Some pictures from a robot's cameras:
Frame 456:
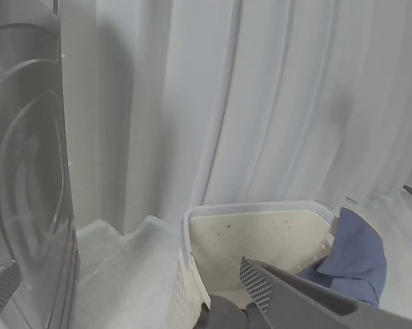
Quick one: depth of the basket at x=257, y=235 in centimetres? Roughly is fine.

Close to 60 centimetres.

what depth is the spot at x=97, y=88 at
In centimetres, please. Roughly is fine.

The spot at x=97, y=88 sits about 59 centimetres away.

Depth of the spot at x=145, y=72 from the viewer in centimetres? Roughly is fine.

The spot at x=145, y=72 sits about 56 centimetres away.

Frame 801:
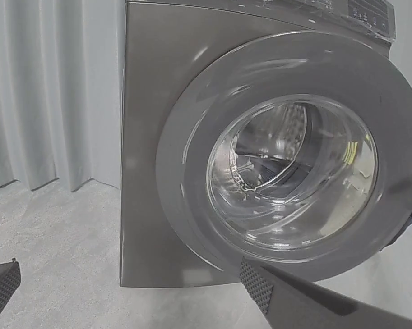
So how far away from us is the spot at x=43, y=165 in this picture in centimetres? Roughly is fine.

Depth: 87 centimetres.

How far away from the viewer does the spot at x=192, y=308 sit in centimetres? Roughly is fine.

Estimated at 64 centimetres.

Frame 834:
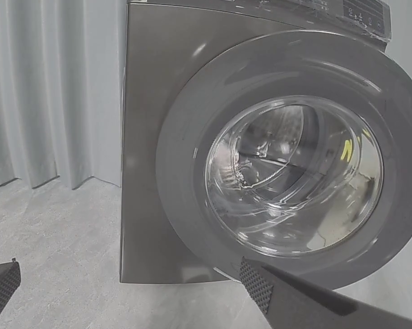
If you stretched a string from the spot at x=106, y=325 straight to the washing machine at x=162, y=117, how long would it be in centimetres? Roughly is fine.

They're about 56 centimetres apart.

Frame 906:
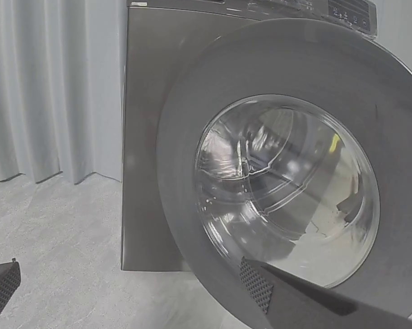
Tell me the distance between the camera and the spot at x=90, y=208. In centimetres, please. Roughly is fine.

The spot at x=90, y=208 sits about 88 centimetres away.

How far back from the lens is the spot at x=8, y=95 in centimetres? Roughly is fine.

Close to 72 centimetres.

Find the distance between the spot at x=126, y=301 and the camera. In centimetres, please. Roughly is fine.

Roughly 60 centimetres.

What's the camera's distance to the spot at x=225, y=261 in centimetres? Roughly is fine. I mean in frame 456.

Depth: 62 centimetres.

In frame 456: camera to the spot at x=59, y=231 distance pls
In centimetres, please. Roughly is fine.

Around 38 centimetres.

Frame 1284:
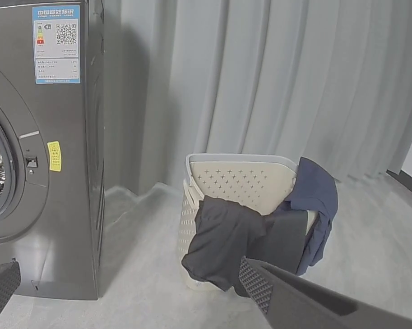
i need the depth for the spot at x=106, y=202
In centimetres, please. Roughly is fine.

95 centimetres.

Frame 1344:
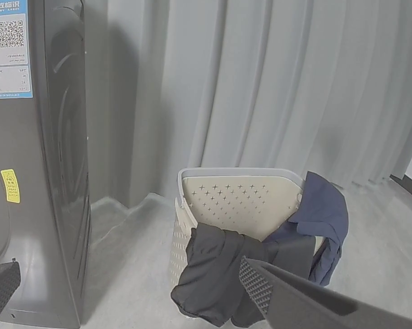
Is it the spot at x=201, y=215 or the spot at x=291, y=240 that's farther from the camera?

It would be the spot at x=201, y=215.

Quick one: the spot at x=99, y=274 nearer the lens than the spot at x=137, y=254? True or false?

true

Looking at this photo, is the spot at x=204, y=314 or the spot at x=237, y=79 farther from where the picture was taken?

The spot at x=237, y=79.

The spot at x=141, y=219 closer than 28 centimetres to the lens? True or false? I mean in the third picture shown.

false

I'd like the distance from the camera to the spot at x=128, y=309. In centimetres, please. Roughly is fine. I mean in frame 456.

59 centimetres, roughly.

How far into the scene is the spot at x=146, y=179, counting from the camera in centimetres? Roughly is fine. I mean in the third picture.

It's roughly 46 centimetres from the lens.

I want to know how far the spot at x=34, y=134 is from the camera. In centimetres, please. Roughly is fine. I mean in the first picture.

The spot at x=34, y=134 sits about 24 centimetres away.

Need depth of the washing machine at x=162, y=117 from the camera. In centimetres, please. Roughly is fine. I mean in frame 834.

About 41 centimetres.

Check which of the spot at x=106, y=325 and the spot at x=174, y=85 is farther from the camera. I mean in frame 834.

The spot at x=106, y=325, by depth.

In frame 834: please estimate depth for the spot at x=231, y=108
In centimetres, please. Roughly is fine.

Approximately 42 centimetres.

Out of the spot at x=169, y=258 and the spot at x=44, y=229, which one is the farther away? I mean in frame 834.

The spot at x=44, y=229 is the farther one.

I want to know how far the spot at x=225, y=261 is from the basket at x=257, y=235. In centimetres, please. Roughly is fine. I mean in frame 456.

Looks like 11 centimetres.

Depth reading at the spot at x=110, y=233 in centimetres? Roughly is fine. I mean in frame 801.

It's roughly 80 centimetres from the lens.

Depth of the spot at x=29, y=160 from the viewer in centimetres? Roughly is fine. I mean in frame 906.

Somewhere near 84 centimetres.

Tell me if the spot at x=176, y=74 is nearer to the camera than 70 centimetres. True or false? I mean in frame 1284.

false

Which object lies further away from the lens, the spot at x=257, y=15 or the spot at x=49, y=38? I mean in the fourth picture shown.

The spot at x=49, y=38 is further.

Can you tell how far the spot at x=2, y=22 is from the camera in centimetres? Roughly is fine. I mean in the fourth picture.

It's 57 centimetres away.

